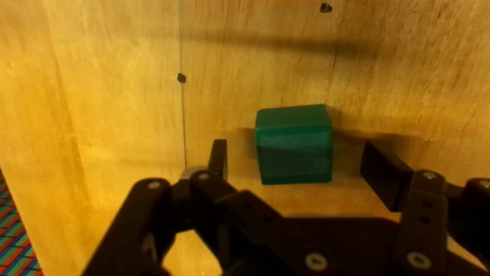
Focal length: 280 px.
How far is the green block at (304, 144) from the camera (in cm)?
14.6
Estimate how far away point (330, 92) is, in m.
0.165
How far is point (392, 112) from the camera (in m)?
0.166
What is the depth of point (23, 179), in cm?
22.2
